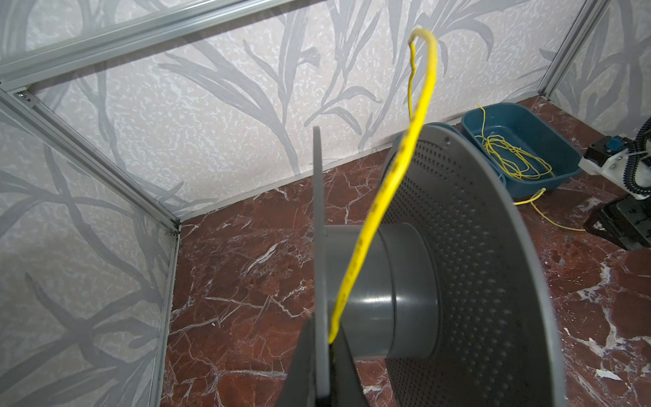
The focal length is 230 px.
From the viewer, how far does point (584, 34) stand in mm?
594

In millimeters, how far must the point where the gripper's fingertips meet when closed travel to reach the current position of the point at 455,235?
71

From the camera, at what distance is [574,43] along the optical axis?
0.613 metres

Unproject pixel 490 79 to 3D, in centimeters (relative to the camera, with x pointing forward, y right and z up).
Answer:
(65.6, 47.6, 33.2)

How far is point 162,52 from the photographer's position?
0.403 meters

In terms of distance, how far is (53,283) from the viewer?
1.213 ft

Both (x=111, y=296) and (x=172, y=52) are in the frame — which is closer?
(x=172, y=52)

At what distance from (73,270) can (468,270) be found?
1.953 ft

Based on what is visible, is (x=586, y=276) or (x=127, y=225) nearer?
(x=586, y=276)

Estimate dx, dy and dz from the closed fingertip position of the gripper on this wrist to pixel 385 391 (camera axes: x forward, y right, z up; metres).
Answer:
(0.273, 0.099, -0.233)

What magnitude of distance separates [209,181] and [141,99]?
0.231 metres

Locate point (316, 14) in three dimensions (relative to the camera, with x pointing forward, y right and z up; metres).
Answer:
(0.431, -0.015, 0.332)

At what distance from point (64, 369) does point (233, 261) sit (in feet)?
0.943

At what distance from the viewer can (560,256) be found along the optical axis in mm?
434

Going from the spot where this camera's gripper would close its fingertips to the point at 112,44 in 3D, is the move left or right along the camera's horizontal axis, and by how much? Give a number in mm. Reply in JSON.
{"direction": "left", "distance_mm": 326}

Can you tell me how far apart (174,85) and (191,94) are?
0.030m

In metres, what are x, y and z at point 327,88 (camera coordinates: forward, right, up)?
(0.540, 0.008, 0.252)

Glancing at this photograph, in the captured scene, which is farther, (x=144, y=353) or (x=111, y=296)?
(x=144, y=353)

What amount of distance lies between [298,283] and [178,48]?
47.4 cm

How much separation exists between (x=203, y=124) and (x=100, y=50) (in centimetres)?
18.5

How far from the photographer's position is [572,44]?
617mm

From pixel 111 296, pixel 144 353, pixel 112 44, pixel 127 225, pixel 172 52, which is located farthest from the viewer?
pixel 127 225

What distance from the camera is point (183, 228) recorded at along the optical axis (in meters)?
0.628

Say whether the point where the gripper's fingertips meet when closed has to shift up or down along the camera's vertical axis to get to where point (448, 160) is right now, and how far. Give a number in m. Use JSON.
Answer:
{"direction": "up", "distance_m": 0.069}

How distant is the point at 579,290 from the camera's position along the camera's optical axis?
0.399m

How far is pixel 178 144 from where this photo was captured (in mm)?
526

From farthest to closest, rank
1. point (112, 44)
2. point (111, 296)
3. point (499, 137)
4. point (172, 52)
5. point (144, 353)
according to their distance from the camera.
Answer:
1. point (499, 137)
2. point (144, 353)
3. point (111, 296)
4. point (172, 52)
5. point (112, 44)
